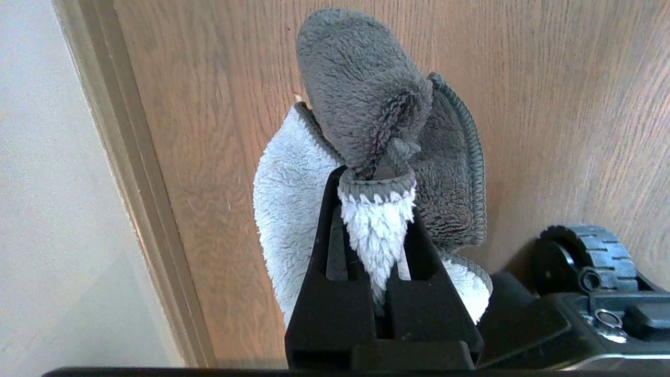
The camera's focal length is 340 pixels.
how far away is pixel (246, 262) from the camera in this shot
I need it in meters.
~0.566m.
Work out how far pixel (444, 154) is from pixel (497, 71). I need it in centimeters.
~36.1cm.
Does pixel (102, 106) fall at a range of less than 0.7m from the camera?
Yes.
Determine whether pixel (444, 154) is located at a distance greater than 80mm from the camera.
Yes.
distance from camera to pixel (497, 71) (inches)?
~16.9in.
